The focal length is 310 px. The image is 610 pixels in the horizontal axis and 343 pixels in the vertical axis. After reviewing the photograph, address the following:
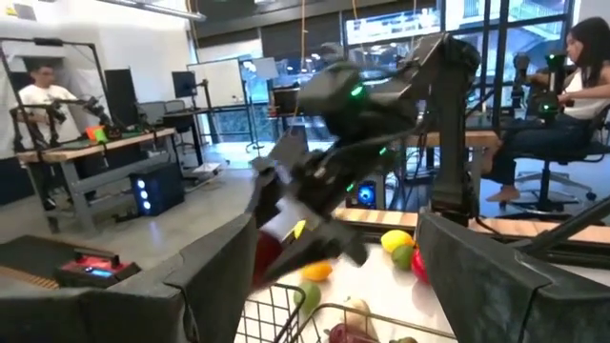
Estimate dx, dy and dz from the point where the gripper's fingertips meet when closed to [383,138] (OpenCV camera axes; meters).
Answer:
(0.074, -0.059, 0.233)

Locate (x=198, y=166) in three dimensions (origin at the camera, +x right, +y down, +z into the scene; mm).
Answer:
(-1732, -129, 4878)

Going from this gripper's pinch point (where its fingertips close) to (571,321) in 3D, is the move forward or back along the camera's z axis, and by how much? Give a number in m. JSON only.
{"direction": "back", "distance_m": 0.060}

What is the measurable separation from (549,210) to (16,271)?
14.184 feet

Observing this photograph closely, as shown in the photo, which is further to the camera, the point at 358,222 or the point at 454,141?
the point at 358,222

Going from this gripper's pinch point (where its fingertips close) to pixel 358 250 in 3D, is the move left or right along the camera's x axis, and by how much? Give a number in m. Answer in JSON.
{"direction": "right", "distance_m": 0.041}

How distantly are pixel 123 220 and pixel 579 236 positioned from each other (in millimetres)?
3715

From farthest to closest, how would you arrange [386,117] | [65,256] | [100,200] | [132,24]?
[132,24] → [100,200] → [65,256] → [386,117]

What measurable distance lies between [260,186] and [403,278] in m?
0.39

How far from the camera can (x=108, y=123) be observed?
3.31 metres

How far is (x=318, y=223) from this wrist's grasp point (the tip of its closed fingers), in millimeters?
224

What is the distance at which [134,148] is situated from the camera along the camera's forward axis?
3508 mm

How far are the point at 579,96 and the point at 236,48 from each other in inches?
185.61

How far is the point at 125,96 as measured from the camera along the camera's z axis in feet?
12.04

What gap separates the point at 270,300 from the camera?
0.59 meters

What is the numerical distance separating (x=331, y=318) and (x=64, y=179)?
3.38 m

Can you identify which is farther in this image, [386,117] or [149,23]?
[149,23]

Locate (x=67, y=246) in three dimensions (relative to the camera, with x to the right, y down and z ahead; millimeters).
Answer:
(-2245, 670, 2842)

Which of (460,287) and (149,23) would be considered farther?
(149,23)

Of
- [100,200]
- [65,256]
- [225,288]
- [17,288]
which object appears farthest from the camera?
[100,200]

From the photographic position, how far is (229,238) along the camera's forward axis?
0.08 meters

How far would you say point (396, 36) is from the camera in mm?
4415

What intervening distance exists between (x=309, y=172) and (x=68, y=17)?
5216 millimetres

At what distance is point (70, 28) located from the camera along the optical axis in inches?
156.87

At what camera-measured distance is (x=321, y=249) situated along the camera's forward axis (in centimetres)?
31.6

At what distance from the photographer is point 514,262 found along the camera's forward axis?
0.07m

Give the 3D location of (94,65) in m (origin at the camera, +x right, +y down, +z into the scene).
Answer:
(-2.518, -1.289, 3.603)
